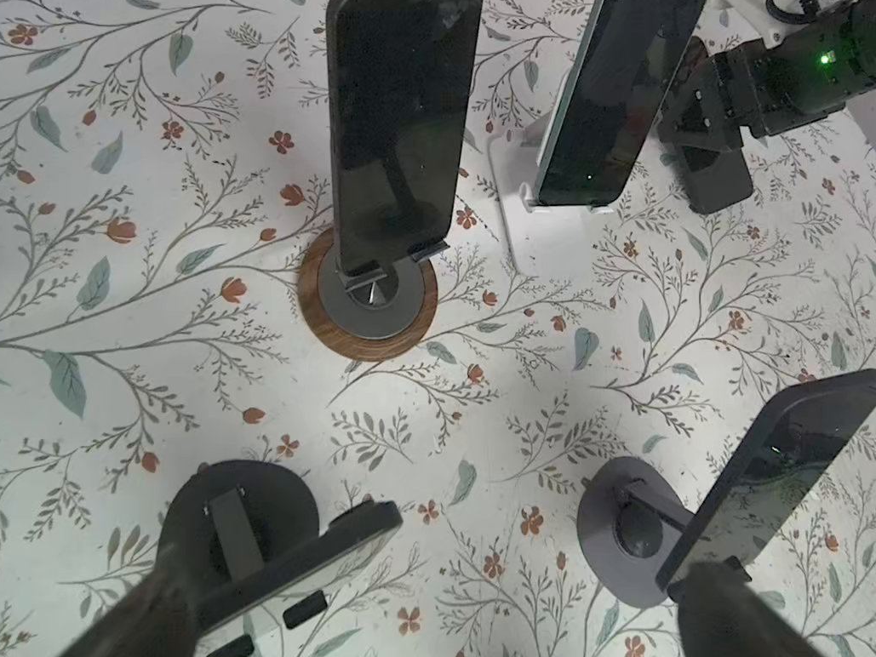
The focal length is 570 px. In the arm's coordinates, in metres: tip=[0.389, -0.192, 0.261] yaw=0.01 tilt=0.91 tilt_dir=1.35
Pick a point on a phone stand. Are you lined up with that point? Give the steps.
Phone stand: pixel (627, 504)
Going straight down, the gripper lands at: (354, 572)
Error right in the picture: about 0.204 m
Error up in the picture: about 0.026 m
Picture right, in the arm's axes = (cos(yaw), sin(yaw)) = (cos(0.01), sin(0.01)) = (1.000, 0.010)
Picture up, in the arm's axes = (-sin(yaw), cos(yaw)) = (-0.010, 1.000)
Move = error right * picture right + error up * picture up = 0.204 * (1.000, 0.010) + 0.026 * (-0.010, 1.000) = (0.204, 0.028) m
Target = tip + move = (0.389, -0.192) + (0.204, 0.028) = (0.593, -0.164) m
Distance to move = sqrt(0.204^2 + 0.028^2) = 0.206 m
Lined up (within 0.02 m)? 0.206 >= 0.02, so no
